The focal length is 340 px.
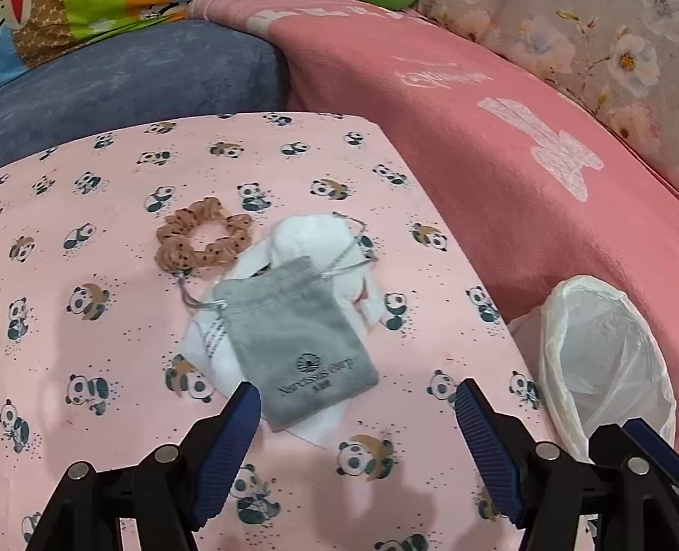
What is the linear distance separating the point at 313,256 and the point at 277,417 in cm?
11.0

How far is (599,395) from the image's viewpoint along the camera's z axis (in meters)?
0.34

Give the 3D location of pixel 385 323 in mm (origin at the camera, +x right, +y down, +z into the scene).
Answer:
(32, 33, 234)

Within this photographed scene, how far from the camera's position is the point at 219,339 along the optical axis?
184mm

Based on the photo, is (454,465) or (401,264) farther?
(401,264)

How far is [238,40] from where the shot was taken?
1.775ft

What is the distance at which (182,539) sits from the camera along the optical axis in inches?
1.81

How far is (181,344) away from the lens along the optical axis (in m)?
0.19

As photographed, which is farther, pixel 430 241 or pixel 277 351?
pixel 430 241

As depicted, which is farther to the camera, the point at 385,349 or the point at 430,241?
the point at 430,241

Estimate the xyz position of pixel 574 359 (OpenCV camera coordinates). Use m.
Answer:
(0.325, 0.112, 0.376)

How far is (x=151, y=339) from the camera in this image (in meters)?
0.19

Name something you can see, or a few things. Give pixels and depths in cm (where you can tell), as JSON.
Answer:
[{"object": "pink blanket", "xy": [544, 156], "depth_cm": 37.9}, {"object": "grey drawstring pouch", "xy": [296, 354], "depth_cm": 19.1}, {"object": "blue cushion", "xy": [120, 85], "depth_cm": 39.7}, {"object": "bin", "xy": [604, 360], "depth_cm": 33.7}, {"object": "brown scrunchie", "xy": [203, 239]}]

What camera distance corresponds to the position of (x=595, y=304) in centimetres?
31.5

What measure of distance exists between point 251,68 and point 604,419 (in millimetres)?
817

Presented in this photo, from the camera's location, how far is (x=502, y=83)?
22.23 inches

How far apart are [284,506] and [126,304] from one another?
16.4 cm

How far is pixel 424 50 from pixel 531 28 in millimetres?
474
